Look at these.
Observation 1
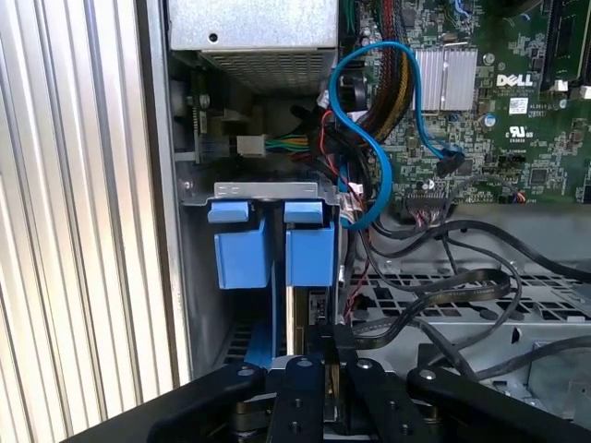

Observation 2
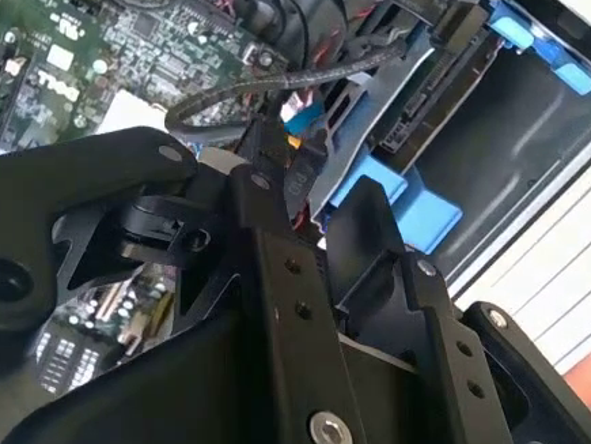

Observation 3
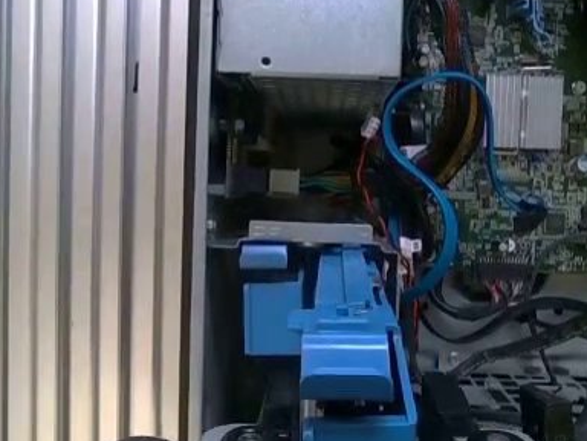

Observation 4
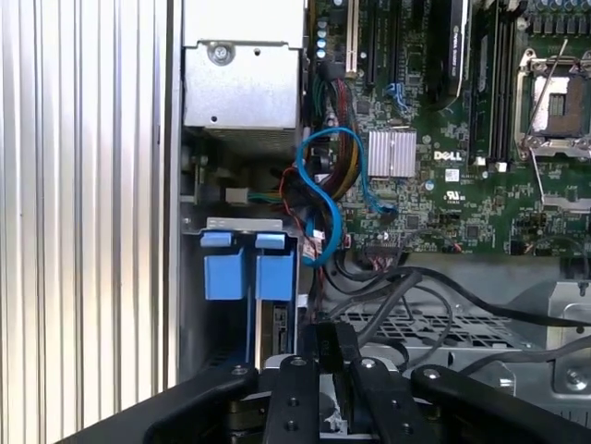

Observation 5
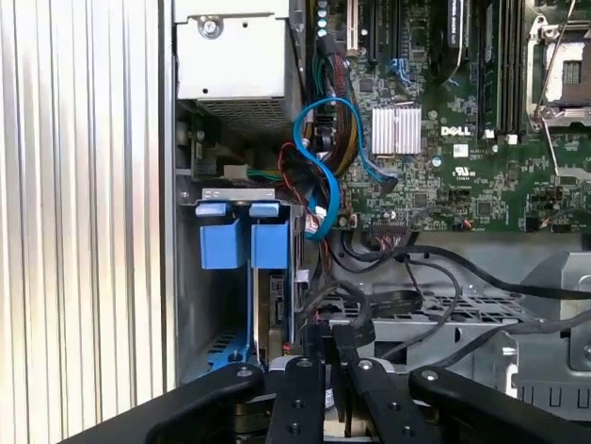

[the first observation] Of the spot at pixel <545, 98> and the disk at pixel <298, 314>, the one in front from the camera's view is the disk at pixel <298, 314>.
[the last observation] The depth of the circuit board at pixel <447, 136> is 13 inches.
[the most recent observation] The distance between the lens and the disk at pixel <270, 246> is 9 inches.
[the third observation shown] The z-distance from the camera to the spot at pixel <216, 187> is 9 inches.
